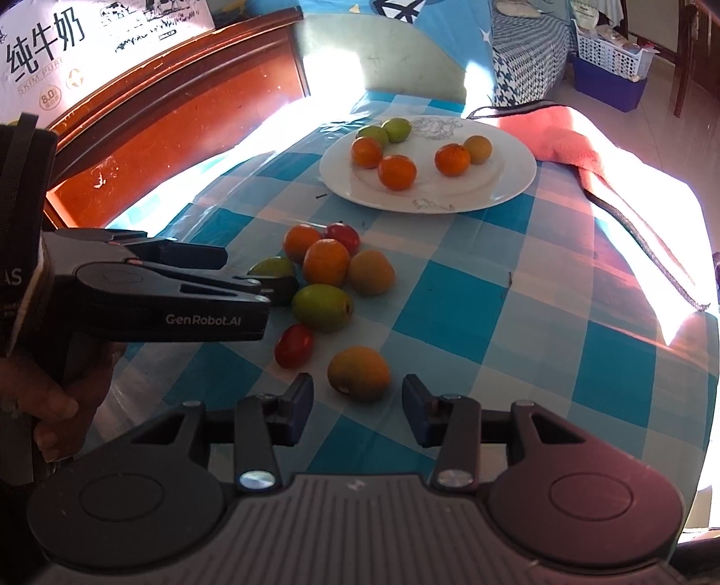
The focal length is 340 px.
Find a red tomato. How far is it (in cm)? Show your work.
Location: (293, 348)
Edge pixels: (281, 367), (308, 327)
Apparent span = √((308 − 281)² + (367 − 327)²) = 48 px
True span ≈ 2.7 cm
Distance from the camera = focal length × true span / apparent span = 340 × 2.7 / 48 = 19.1 cm
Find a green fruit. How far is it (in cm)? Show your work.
Location: (323, 307)
Edge pixels: (293, 298), (350, 316)
Apparent span = √((350 − 293)² + (316 − 298)²) = 60 px
True span ≈ 3.5 cm
Distance from the camera = focal length × true span / apparent span = 340 × 3.5 / 60 = 19.8 cm
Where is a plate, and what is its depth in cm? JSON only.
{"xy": [508, 171], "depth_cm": 26.0}
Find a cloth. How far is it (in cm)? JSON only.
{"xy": [531, 297], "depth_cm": 19.2}
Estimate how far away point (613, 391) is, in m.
0.145
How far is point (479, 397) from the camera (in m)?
0.163
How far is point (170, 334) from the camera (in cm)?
11.7
